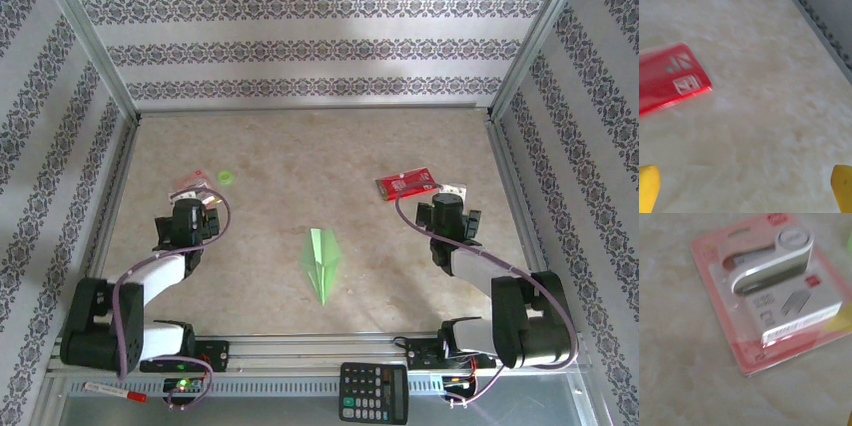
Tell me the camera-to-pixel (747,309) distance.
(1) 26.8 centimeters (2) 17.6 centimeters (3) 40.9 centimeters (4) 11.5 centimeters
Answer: (2) 17.6 centimeters
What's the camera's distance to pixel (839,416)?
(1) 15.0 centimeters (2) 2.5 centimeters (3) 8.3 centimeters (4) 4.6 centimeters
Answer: (1) 15.0 centimeters
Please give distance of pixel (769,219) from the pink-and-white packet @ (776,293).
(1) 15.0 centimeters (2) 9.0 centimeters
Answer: (2) 9.0 centimeters
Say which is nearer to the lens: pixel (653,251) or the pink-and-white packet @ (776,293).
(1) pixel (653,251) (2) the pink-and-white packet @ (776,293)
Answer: (2) the pink-and-white packet @ (776,293)
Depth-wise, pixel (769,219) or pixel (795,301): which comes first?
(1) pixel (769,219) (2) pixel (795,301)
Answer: (2) pixel (795,301)
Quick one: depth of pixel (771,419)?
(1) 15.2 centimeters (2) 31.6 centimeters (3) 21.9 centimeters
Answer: (1) 15.2 centimeters
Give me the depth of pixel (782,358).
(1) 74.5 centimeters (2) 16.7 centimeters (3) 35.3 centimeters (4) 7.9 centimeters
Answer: (2) 16.7 centimeters
